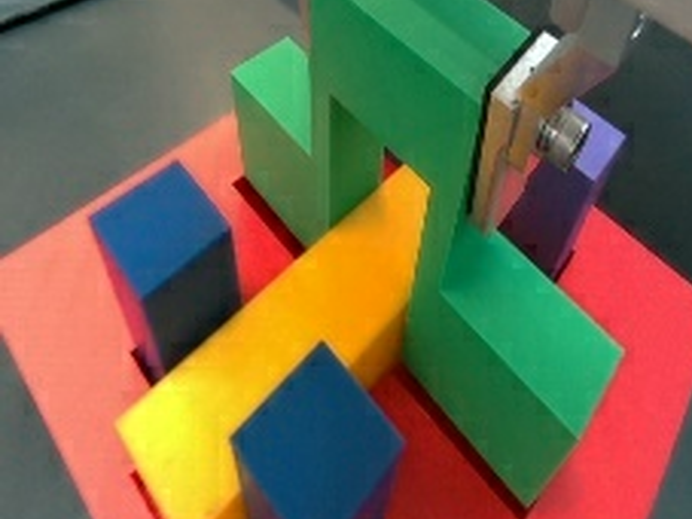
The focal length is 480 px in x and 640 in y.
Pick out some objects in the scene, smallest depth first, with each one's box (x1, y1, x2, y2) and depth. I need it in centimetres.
- blue block: [91, 162, 241, 379]; 13.4 cm
- purple block: [500, 101, 625, 278]; 19.3 cm

